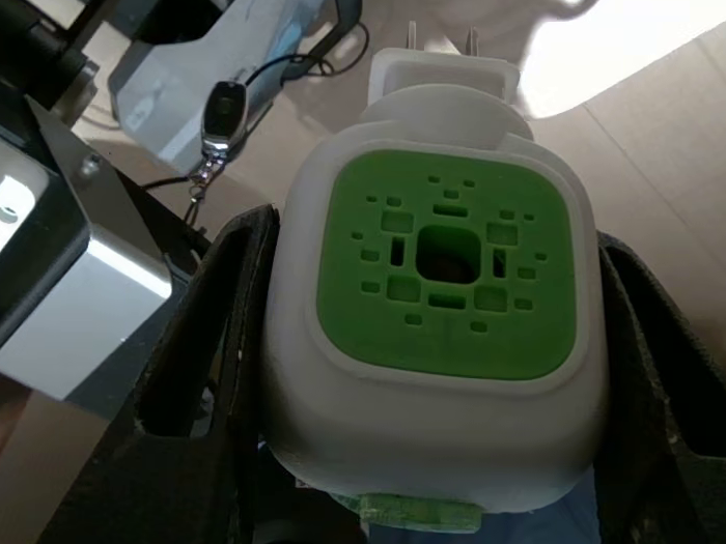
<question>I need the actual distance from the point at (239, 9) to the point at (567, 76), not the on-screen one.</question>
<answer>Approximately 72.6 cm</answer>
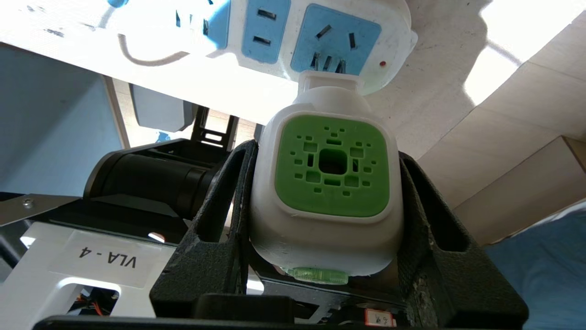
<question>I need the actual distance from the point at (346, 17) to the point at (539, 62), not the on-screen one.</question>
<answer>Approximately 113.5 cm</answer>
